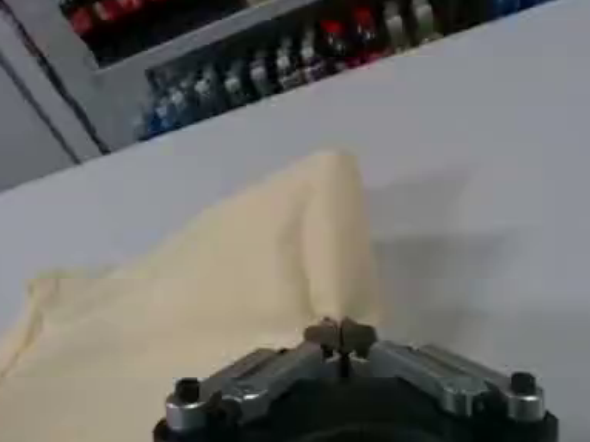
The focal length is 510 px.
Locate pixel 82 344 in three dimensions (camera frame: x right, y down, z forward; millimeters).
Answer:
(-137, 80, 337)

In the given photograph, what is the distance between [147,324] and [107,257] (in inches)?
4.52

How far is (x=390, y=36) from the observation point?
120.3 cm

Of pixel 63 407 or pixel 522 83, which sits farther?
pixel 522 83

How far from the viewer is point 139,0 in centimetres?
122.2

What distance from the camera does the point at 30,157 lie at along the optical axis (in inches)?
89.08

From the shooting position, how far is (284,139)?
1.478 feet

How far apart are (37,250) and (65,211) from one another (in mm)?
59

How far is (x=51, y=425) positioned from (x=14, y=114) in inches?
85.48

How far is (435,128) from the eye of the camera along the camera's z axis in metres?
0.365

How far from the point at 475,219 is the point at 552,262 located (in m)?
0.053

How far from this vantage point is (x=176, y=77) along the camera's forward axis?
152.6 centimetres

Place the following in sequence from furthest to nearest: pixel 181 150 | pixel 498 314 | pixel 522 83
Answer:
pixel 181 150, pixel 522 83, pixel 498 314

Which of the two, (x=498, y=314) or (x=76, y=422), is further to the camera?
(x=76, y=422)

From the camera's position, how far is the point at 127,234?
0.433m

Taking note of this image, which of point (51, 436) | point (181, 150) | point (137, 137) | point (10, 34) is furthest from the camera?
point (10, 34)

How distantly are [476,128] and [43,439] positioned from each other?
0.325m

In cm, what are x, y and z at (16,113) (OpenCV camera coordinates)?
(-112.7, -43.6, 213.3)

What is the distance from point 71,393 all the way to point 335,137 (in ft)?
0.851

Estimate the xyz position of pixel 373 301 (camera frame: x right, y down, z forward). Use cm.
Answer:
(4.1, 4.2, 26.3)

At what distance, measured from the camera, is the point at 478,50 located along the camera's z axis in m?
0.430

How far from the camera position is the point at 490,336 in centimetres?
21.8

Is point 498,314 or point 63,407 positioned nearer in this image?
point 498,314
